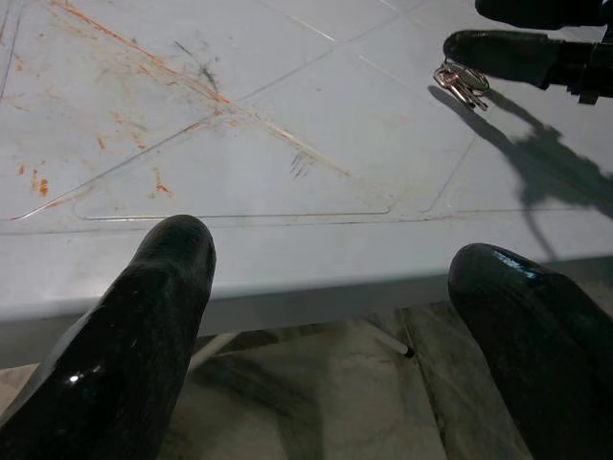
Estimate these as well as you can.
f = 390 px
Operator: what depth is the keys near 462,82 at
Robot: 27.5 centimetres
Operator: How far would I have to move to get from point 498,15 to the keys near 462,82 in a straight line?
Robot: 4.7 centimetres
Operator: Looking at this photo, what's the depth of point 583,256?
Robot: 22.8 centimetres
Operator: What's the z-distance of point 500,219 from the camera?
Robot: 22.1 centimetres
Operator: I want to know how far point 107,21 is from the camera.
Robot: 21.3 centimetres
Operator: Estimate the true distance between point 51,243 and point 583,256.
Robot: 27.2 centimetres
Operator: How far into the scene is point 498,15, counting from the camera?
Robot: 26.0 centimetres
